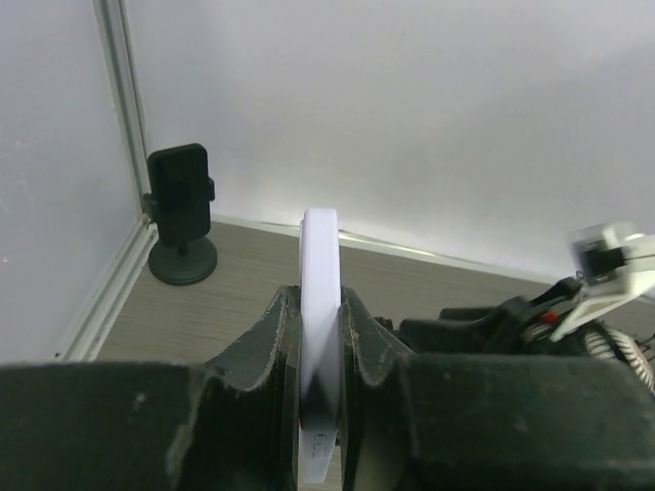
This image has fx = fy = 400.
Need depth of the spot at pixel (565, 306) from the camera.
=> Looks like 25.8 centimeters.
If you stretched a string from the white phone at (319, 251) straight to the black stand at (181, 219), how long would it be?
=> 46.7 centimeters or so.
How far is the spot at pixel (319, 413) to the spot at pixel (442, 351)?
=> Somewhere around 22.0 centimeters.
